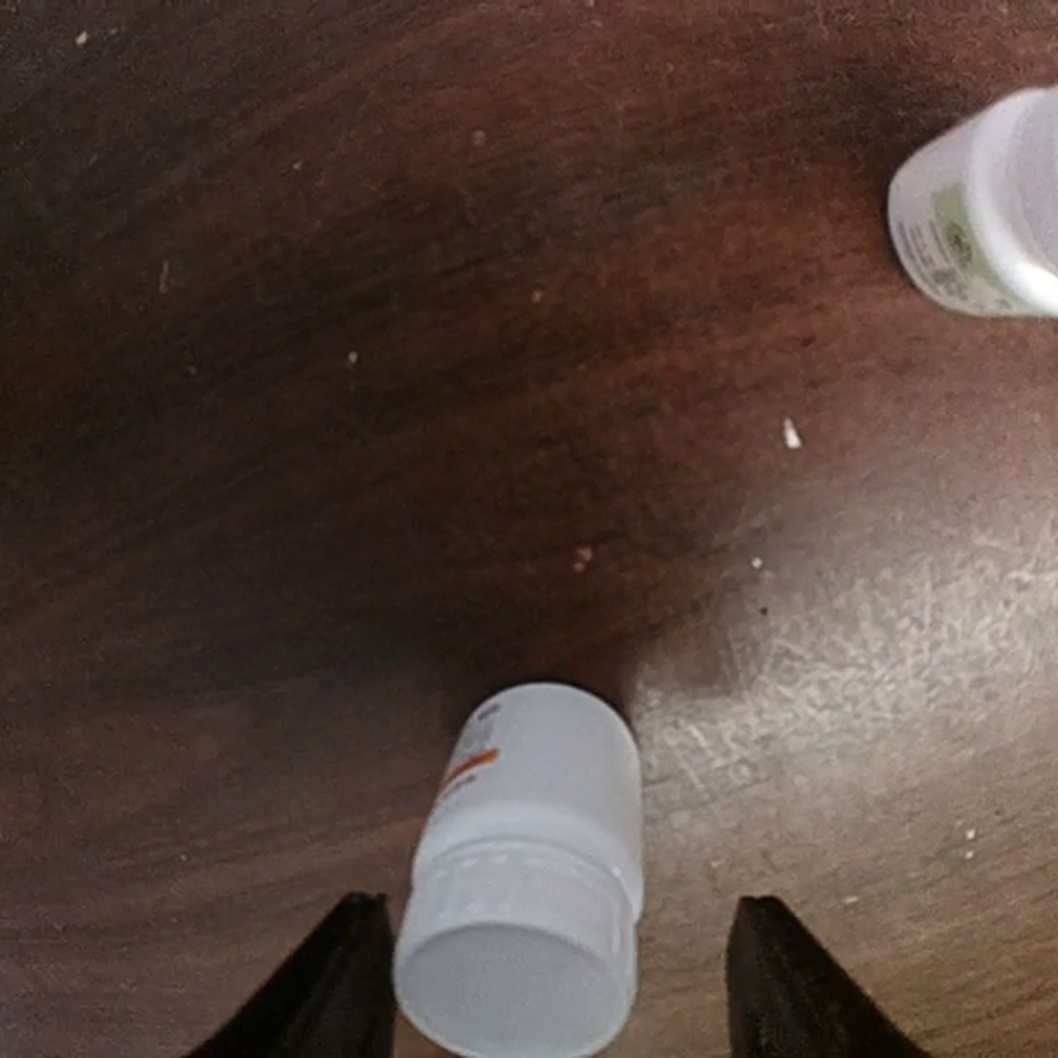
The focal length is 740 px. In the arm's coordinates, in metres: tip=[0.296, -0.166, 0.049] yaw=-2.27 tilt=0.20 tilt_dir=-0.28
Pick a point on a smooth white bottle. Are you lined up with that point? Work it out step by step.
Smooth white bottle: pixel (525, 816)
Where the gripper would land: (564, 935)
Error right in the image ≈ -0.005 m
Error up in the image ≈ 0.019 m
Image right, in the arm's axes = (cos(yaw), sin(yaw)) = (cos(-2.27), sin(-2.27)) = (-0.644, -0.765)
Image up, in the arm's axes = (-sin(yaw), cos(yaw)) = (0.765, -0.644)
Move = error right · image right + error up · image up = -0.005 · (-0.644, -0.765) + 0.019 · (0.765, -0.644) = (0.018, -0.008) m
Goal = tip + move = (0.296, -0.166) + (0.018, -0.008) = (0.314, -0.174) m
Length of the move = √(0.018² + (-0.008)²) = 0.01970 m
Lined up (within 0.02 m)? 0.01970 < 0.02, so yes
